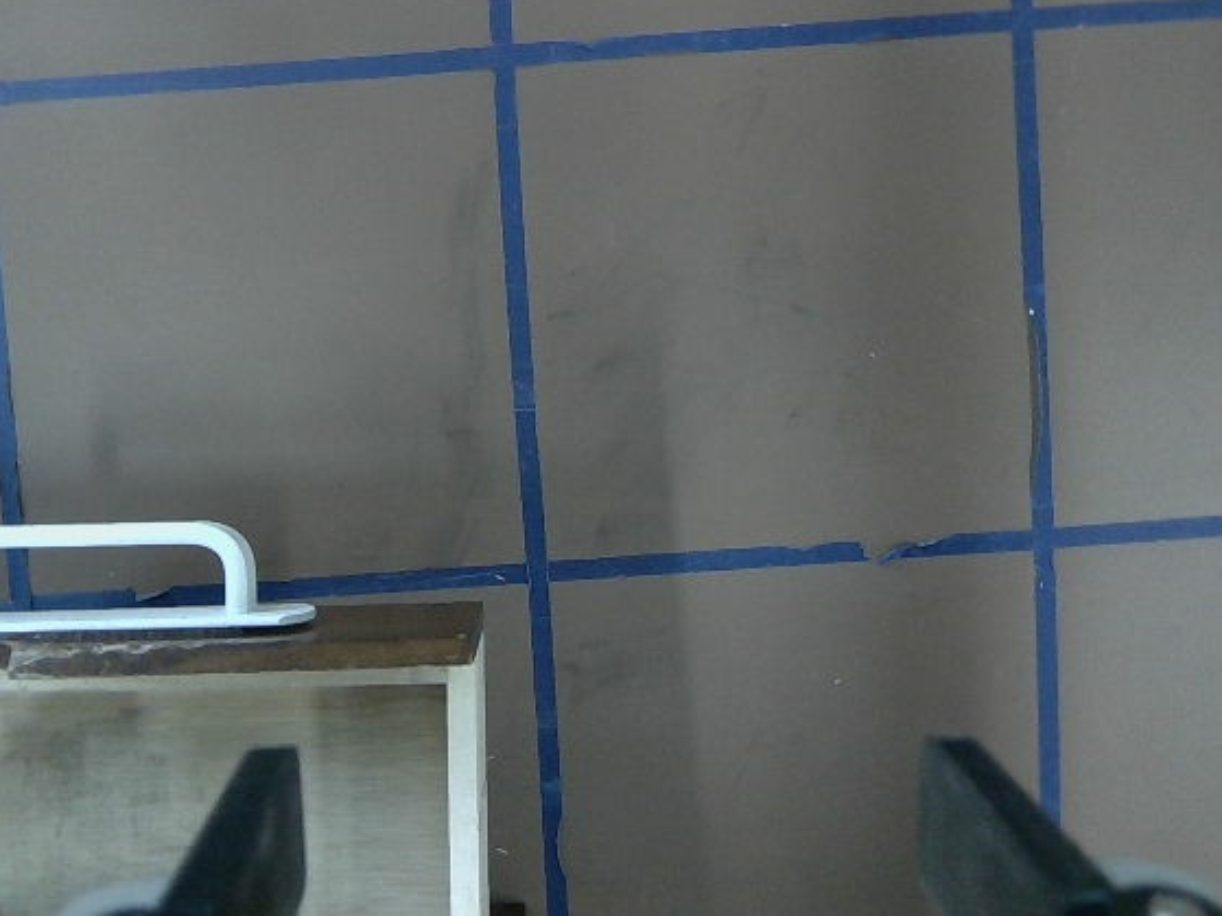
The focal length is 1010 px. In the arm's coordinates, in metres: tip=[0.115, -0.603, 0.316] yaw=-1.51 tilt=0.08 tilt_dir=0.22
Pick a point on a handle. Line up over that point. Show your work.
Handle: at (219, 538)
Spot straight below the gripper: (564, 508)
Error right in the picture ≈ -0.117 m
Error up in the picture ≈ 0.009 m (measured in the arm's xy plane; from this camera angle, the point appears below the landing spot)
Picture right, in the arm's axes = (cos(yaw), sin(yaw)) = (cos(-1.51), sin(-1.51)) = (0.061, -0.998)
Picture up, in the arm's axes = (-sin(yaw), cos(yaw)) = (0.998, 0.061)
Move = error right · picture right + error up · picture up = -0.117 · (0.061, -0.998) + 0.009 · (0.998, 0.061) = (0.002, 0.117) m
Target = tip + move = (0.115, -0.603) + (0.002, 0.117) = (0.117, -0.486) m
Length of the move = √(0.002² + 0.117²) = 0.117 m
Lined up before the move (within 0.02 m)? 0.117 ≥ 0.02, so no
